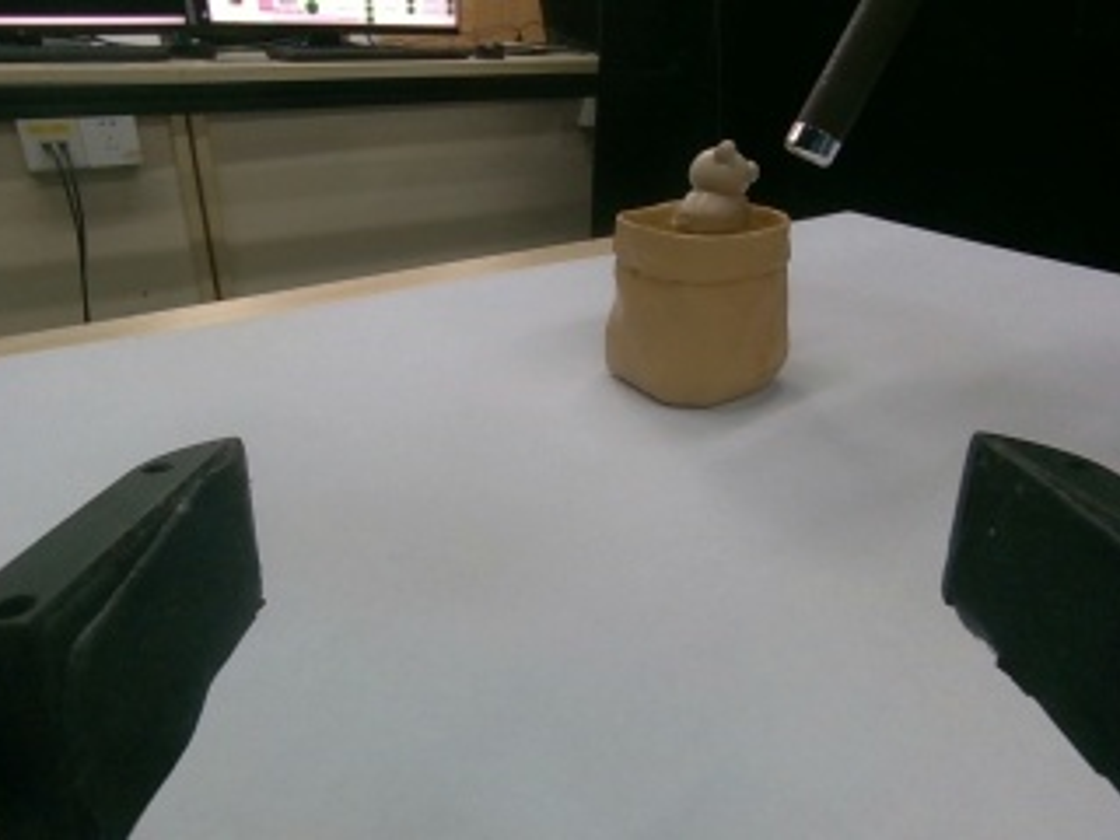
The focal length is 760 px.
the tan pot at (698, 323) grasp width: 2.9 inches
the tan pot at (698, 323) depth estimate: 12.5 inches
